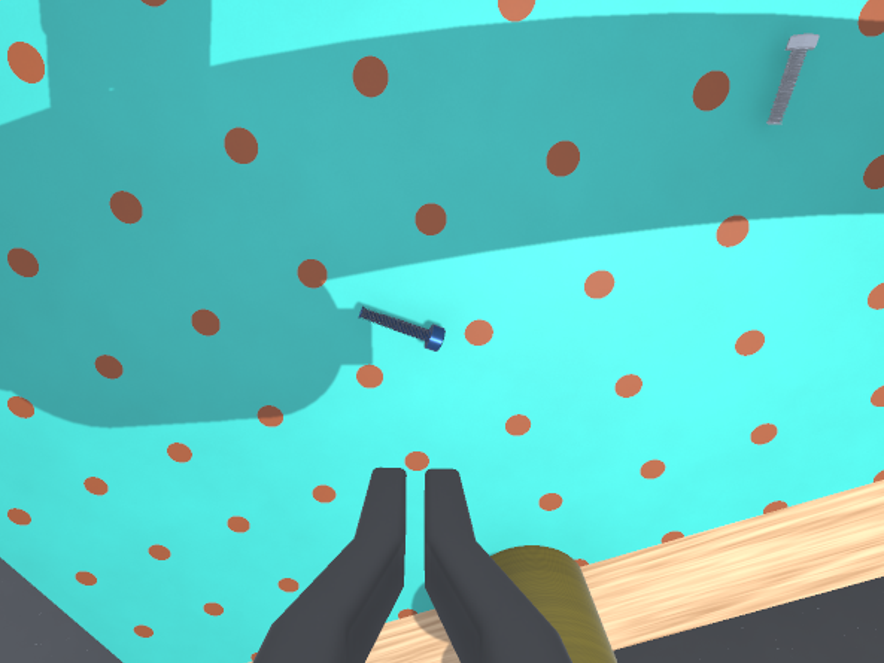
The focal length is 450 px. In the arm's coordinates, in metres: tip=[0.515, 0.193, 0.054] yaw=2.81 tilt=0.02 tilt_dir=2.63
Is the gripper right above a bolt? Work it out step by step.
Bolt: pixel (407, 328)
Going straight down, the gripper lands at: (413, 342)
Offset right in the image: about -0.003 m
Offset up in the image: about 0.011 m
Image right, in the arm's axes = (cos(yaw), sin(yaw)) = (cos(2.81), sin(2.81)) = (-0.946, 0.326)
Image up, in the arm's axes = (-sin(yaw), cos(yaw)) = (-0.326, -0.946)
Move = offset right * image right + offset up * image up = -0.003 * (-0.946, 0.326) + 0.011 * (-0.326, -0.946) = (-0.001, -0.011) m
Target = tip + move = (0.515, 0.193) + (-0.001, -0.011) = (0.514, 0.182) m
Length of the move = sqrt((-0.001)^2 + (-0.011)^2) = 0.011 m
Lined up (within 0.02 m)? 0.011 < 0.02, so yes
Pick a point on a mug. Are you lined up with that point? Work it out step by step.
Mug: pixel (568, 614)
Going straight down, the gripper lands at: (413, 342)
Offset right in the image: about 0.079 m
Offset up in the image: about -0.130 m
Image right, in the arm's axes = (cos(yaw), sin(yaw)) = (cos(2.81), sin(2.81)) = (-0.946, 0.326)
Image up, in the arm's axes = (-sin(yaw), cos(yaw)) = (-0.326, -0.946)
Move = offset right * image right + offset up * image up = 0.079 * (-0.946, 0.326) + (-0.130) * (-0.326, -0.946) = (-0.032, 0.149) m
Target = tip + move = (0.515, 0.193) + (-0.032, 0.149) = (0.483, 0.342) m
Length of the move = sqrt((-0.032)^2 + 0.149^2) = 0.152 m
Lined up (within 0.02 m)? 0.152 >= 0.02, so no
